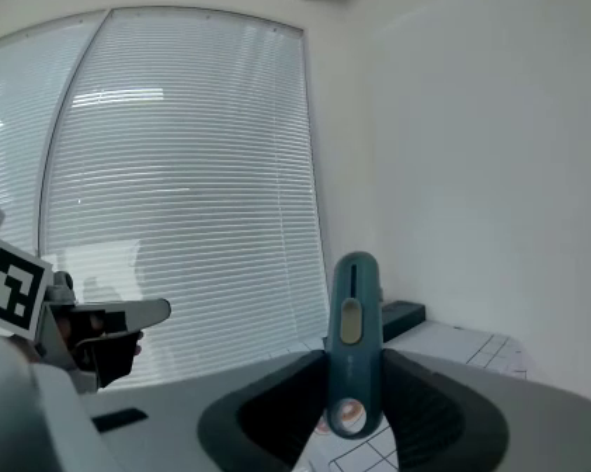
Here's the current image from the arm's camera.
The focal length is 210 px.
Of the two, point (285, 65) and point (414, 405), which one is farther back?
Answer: That's point (285, 65).
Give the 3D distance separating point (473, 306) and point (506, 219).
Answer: About 0.303 m apart.
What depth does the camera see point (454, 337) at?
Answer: It's 0.495 m away.
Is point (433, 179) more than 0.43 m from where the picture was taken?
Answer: yes
